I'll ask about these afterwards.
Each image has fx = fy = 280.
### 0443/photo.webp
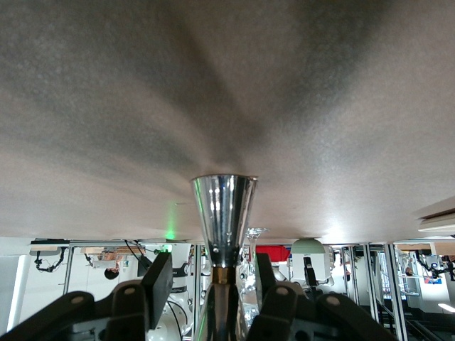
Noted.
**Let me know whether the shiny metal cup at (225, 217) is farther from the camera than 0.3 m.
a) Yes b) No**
b)

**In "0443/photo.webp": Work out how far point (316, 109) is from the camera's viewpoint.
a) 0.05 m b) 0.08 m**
b)

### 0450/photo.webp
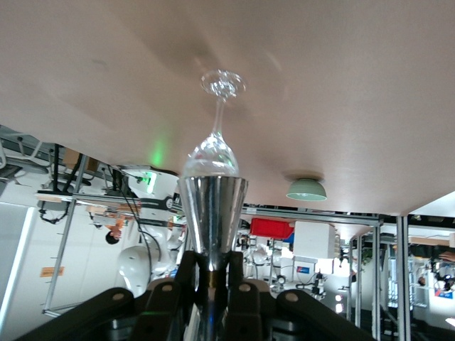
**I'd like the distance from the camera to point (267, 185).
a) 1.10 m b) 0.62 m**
a)

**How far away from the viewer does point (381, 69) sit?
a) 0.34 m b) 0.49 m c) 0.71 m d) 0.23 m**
a)

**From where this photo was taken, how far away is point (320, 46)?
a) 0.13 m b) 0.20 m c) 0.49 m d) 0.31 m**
d)

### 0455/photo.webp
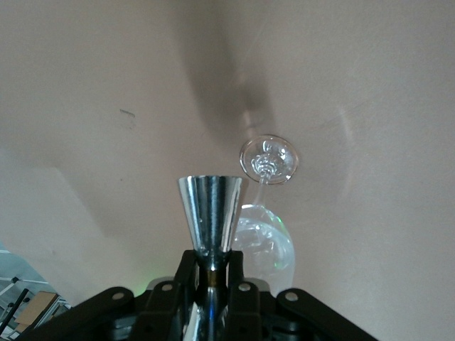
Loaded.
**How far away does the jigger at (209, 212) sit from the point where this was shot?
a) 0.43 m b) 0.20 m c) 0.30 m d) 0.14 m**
d)

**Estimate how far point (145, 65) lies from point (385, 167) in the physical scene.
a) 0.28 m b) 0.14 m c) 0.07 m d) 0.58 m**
a)

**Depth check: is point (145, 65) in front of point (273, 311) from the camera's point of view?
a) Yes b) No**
b)

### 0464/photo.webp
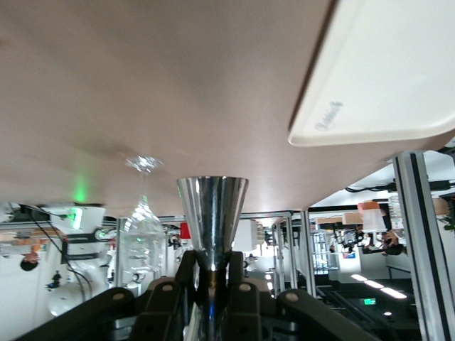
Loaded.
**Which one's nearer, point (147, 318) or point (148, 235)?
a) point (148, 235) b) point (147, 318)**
b)

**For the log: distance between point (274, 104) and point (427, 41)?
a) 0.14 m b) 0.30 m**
a)

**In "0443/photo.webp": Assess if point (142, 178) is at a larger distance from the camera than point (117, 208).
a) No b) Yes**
a)

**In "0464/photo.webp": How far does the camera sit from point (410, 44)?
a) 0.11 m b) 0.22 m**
b)

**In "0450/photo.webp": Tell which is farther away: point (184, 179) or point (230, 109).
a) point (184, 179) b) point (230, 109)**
b)

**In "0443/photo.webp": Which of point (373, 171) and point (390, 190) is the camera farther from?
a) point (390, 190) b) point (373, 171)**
a)

